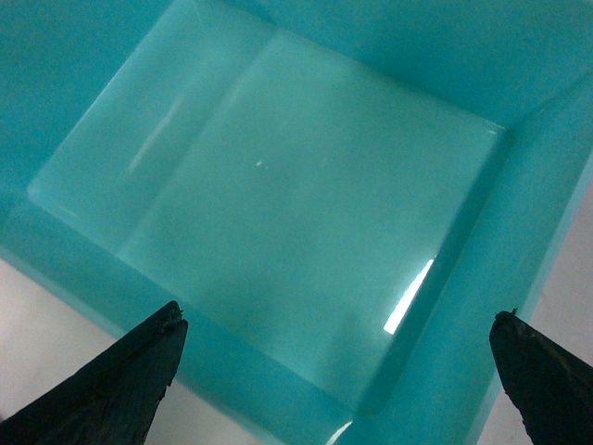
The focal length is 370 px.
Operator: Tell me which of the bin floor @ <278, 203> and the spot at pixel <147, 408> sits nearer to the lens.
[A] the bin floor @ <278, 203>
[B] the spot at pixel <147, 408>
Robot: [B]
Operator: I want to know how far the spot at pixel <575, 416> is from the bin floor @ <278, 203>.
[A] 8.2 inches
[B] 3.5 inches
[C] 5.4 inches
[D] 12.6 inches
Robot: [A]
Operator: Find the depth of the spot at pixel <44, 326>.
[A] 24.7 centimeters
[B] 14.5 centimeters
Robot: [A]
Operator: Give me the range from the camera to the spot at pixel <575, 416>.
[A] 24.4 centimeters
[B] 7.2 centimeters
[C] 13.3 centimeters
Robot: [B]
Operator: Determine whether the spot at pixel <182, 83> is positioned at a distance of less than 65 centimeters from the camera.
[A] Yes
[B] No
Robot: [A]
